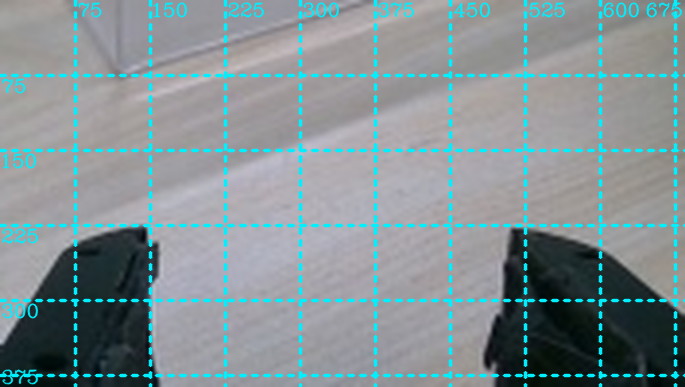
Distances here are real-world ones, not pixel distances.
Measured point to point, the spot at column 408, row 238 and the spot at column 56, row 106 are 0.09 m apart.
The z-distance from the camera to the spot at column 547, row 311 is 0.10 m.
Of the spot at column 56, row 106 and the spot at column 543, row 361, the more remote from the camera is the spot at column 56, row 106.
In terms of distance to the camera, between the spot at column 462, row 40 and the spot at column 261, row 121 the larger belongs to the spot at column 462, row 40.
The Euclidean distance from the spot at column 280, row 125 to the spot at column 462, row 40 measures 0.06 m.
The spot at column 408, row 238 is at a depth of 0.19 m.
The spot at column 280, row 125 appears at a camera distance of 0.20 m.
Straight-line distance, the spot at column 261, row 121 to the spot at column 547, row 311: 0.11 m.
